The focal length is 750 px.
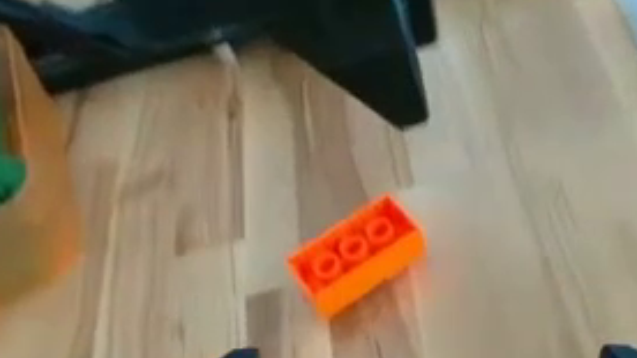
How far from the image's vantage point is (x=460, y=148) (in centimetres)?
42.7

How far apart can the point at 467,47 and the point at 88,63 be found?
0.271m

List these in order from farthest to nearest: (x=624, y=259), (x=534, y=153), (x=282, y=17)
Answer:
(x=534, y=153) → (x=624, y=259) → (x=282, y=17)

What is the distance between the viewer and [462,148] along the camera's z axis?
427 millimetres

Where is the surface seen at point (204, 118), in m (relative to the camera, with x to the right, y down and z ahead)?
(-0.075, -0.039, 0.511)

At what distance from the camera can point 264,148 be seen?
474 mm

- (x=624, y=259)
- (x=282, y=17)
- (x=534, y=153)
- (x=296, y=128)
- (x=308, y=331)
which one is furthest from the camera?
(x=296, y=128)

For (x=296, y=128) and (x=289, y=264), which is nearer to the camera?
(x=289, y=264)

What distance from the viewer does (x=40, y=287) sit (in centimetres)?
45.0

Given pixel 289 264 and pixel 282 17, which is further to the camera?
pixel 289 264

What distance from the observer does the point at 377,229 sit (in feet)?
1.238

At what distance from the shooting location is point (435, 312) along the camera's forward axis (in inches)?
14.25

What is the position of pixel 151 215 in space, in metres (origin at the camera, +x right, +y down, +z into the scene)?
(-0.101, 0.023, 0.464)

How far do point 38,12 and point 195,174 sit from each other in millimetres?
166

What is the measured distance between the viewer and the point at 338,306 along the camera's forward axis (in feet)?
1.223

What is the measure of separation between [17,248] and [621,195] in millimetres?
328

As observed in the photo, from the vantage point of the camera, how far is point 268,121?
19.31 inches

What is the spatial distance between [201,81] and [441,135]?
0.613ft

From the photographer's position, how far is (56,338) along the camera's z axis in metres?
0.421

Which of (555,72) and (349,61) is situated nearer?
(349,61)

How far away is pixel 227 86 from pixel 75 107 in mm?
120

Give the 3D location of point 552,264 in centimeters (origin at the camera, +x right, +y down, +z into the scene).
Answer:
(11.6, 4.2, 36.1)

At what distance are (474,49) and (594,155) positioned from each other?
4.67 inches
